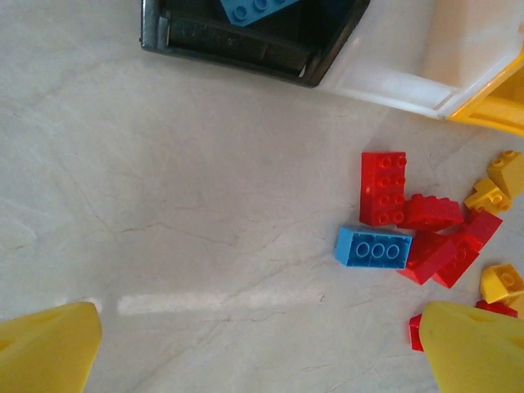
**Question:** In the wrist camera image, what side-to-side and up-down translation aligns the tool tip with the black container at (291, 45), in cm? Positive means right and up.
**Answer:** [2.2, 7.0]

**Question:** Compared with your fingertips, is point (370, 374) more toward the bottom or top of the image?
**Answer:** Bottom

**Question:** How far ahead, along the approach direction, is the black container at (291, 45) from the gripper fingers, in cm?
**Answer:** 15.8

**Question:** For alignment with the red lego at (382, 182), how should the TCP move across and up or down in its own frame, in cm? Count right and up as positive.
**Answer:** [10.5, -3.4]

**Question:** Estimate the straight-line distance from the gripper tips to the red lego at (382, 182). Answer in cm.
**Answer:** 21.2

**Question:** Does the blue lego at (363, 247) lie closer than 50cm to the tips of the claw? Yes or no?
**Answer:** Yes

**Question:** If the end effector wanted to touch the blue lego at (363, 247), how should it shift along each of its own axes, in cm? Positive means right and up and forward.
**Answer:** [9.2, -9.0, 16.5]

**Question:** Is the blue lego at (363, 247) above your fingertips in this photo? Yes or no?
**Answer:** Yes

